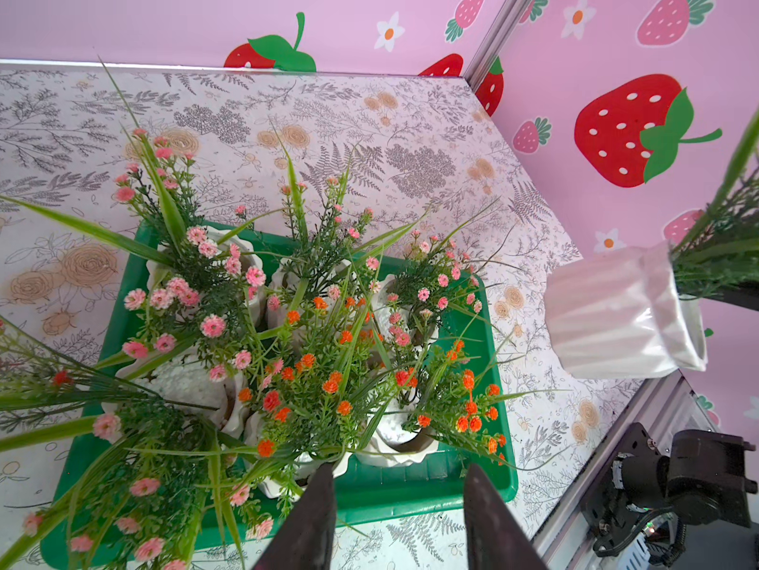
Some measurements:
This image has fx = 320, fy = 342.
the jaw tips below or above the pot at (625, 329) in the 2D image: below
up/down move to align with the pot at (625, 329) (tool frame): down 2.2 centimetres
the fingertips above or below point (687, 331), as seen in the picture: below
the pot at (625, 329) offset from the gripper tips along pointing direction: 11.1 centimetres
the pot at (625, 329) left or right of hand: right
